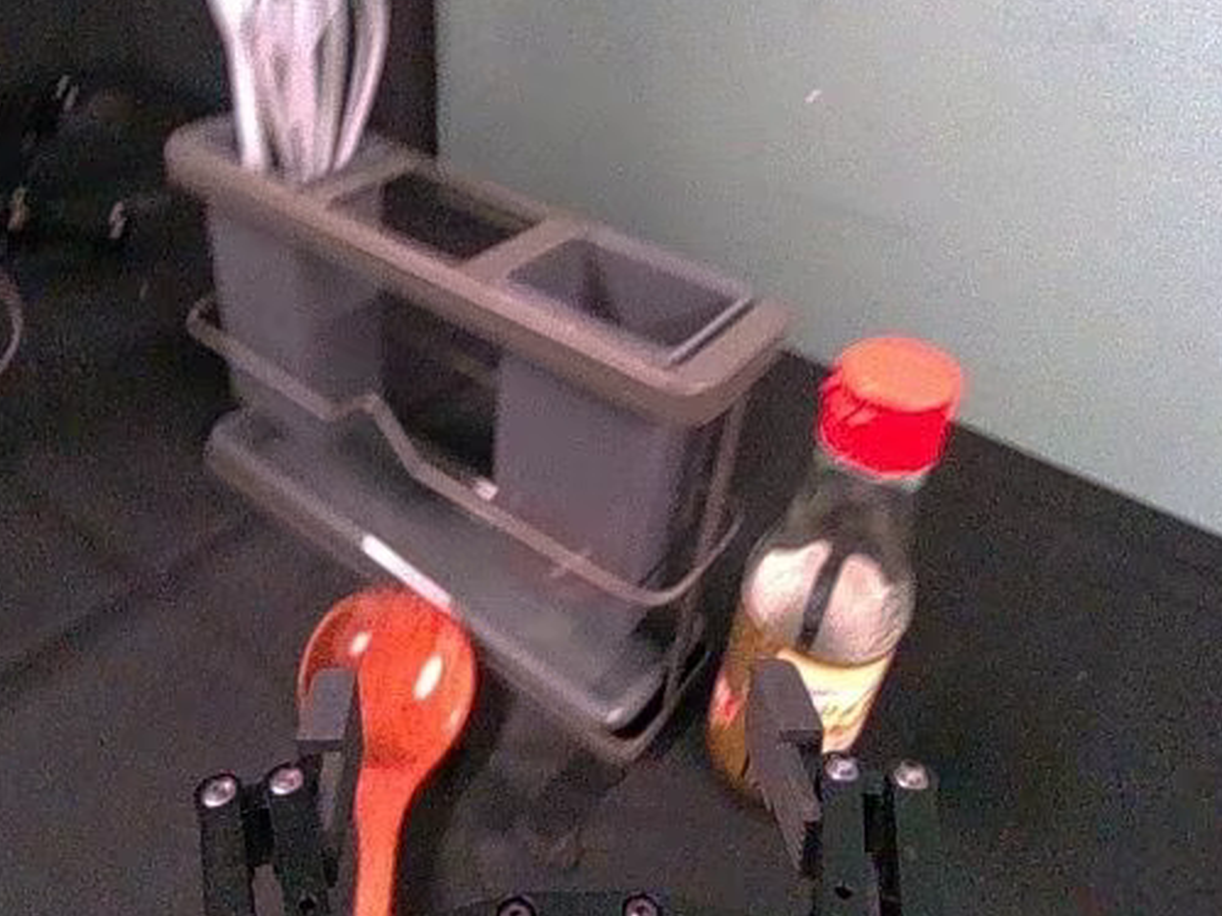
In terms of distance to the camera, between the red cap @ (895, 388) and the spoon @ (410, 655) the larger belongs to the spoon.
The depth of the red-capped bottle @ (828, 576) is 267 millimeters.
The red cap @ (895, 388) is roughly 31 millimeters across.
